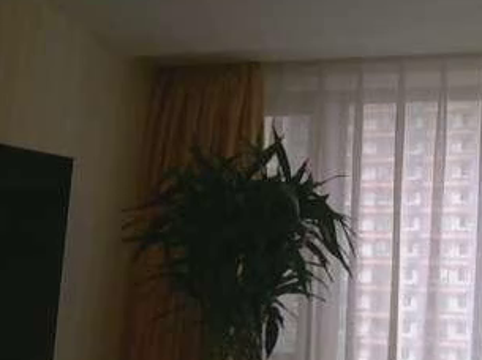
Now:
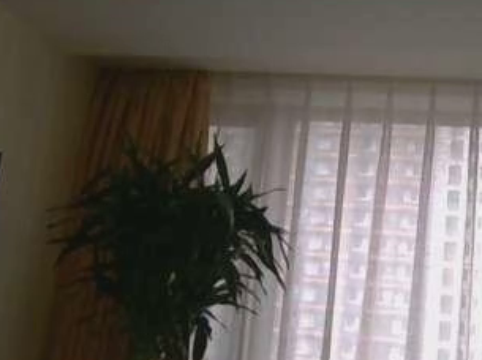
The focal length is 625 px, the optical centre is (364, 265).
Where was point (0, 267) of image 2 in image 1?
[78, 268]
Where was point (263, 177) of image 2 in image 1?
[320, 164]
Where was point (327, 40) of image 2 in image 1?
[378, 22]
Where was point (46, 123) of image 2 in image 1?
[110, 126]
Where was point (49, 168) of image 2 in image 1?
[116, 169]
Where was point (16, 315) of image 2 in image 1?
[95, 312]
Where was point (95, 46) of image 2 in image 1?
[151, 47]
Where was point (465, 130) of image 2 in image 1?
out of view
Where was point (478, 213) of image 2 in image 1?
out of view
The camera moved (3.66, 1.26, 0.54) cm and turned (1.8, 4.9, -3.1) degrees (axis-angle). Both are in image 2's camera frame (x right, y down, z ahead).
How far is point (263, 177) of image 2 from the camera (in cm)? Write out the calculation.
Same point in image 1: (320, 164)
Lens distortion: small
Without the rotation = (320, 164) rotated by (-1.8, -4.9, 3.1) degrees = (271, 180)
Parallax in x = 271 − 263 = 8 px, too small to triangulate
Depth ≈ 279.2 cm
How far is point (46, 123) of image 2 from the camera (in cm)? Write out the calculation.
Same point in image 1: (110, 126)
Lens distortion: small
Without the rotation = (110, 126) rotated by (-1.8, -4.9, 3.1) degrees = (55, 126)
Parallax in x = 55 − 46 = 9 px, too small to triangulate
Depth ≈ 248.6 cm
